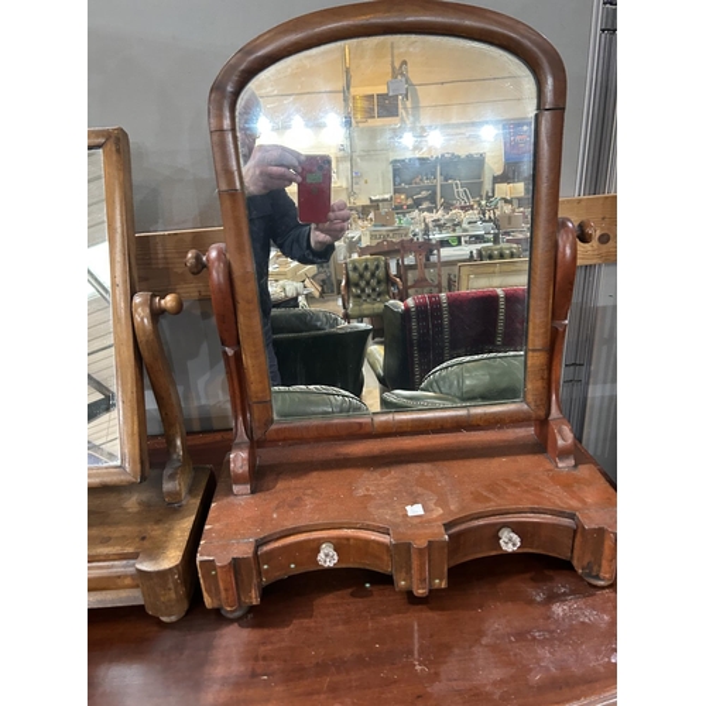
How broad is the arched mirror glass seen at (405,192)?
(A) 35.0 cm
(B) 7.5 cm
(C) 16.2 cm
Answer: A
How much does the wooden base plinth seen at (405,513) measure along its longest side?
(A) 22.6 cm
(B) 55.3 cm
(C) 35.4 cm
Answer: B
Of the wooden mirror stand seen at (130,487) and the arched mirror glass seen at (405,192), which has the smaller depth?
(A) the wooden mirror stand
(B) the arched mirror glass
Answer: B
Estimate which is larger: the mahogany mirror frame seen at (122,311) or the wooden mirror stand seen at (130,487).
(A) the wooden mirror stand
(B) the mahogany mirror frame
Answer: A
